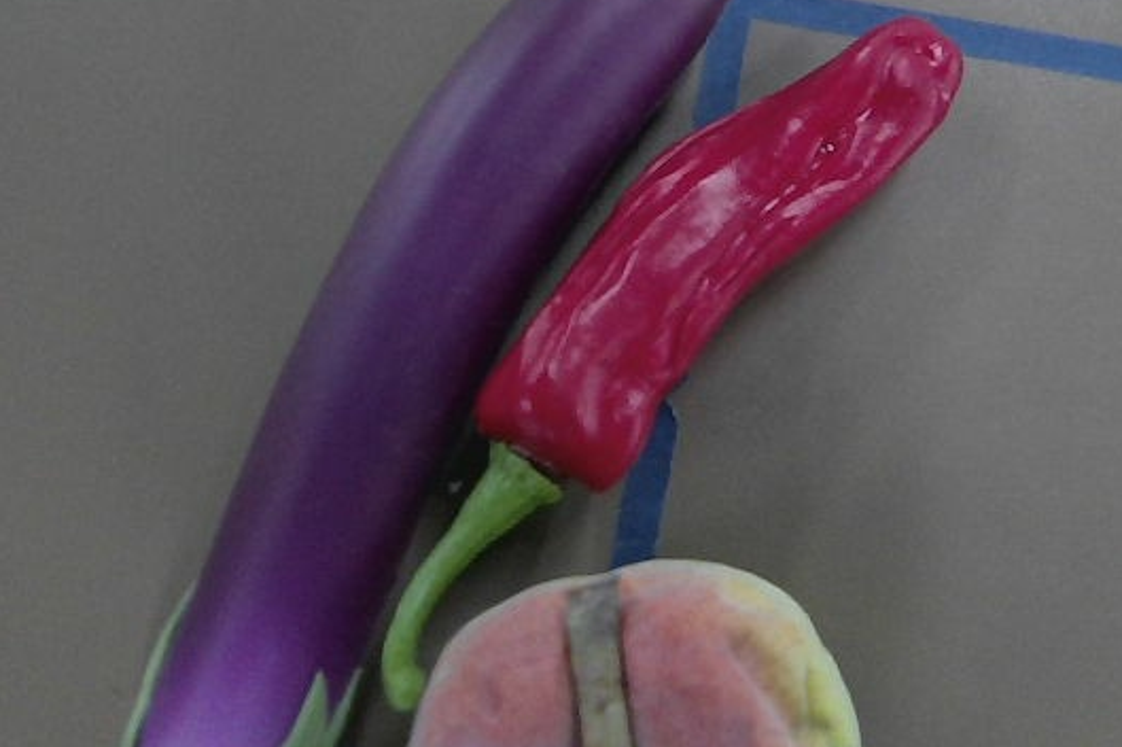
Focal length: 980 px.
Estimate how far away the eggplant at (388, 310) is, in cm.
20.3
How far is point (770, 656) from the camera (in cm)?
16.4
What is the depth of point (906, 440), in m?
0.231
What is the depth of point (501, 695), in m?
0.162
